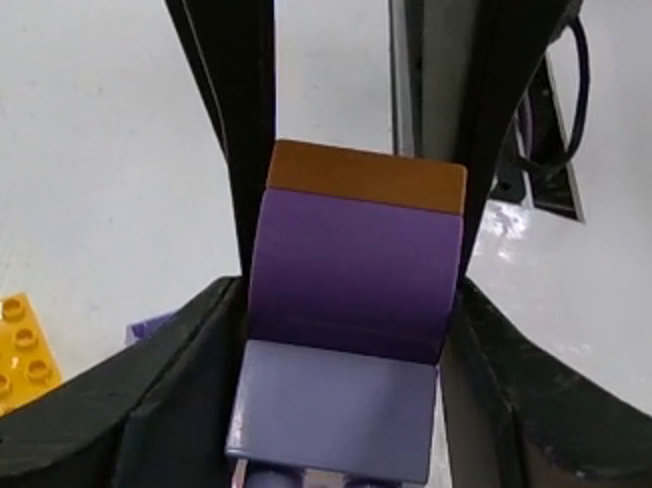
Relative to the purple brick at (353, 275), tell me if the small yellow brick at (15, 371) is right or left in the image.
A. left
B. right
A
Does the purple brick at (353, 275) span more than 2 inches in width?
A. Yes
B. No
B
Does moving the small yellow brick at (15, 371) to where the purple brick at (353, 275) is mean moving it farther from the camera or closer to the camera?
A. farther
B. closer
B
